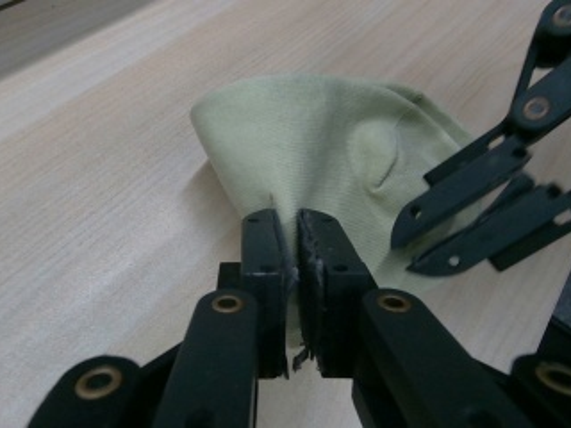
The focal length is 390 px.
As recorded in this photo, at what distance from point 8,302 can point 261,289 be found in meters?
0.086

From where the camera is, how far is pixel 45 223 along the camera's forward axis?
0.120m

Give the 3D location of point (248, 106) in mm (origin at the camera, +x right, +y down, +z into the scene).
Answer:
(-10, -28, 101)

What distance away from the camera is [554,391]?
52 millimetres

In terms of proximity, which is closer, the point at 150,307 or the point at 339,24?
the point at 150,307

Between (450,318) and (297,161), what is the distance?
0.087m

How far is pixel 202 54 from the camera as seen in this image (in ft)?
0.555

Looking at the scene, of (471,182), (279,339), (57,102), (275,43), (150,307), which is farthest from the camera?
(275,43)

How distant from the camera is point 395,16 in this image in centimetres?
21.7

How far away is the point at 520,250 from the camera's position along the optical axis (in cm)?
10.2

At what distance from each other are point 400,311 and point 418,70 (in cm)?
17.0

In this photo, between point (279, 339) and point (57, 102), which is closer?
point (279, 339)

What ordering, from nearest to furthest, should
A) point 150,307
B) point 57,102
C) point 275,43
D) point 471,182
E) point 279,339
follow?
point 279,339, point 471,182, point 150,307, point 57,102, point 275,43

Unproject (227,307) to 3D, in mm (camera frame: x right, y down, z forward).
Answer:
(-10, 16, 64)

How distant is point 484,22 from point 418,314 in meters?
0.236

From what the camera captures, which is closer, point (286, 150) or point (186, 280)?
point (286, 150)

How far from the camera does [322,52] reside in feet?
0.620

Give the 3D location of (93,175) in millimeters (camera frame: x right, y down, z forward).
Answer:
(-68, -14, 132)

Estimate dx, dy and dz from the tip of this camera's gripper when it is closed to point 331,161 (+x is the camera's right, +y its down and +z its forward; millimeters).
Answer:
(12, -23, 0)

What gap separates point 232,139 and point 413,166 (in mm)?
67

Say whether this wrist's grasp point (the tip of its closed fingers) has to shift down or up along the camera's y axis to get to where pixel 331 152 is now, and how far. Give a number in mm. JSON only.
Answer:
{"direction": "up", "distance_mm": 26}

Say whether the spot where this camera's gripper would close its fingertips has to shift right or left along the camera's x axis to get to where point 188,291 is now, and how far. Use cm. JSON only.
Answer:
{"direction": "left", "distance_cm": 3.3}

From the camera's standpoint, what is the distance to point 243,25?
18.4cm

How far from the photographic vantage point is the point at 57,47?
0.151 m

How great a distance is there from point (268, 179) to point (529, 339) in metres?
0.119

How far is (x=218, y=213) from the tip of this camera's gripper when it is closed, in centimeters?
3.6

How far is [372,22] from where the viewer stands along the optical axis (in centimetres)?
21.0
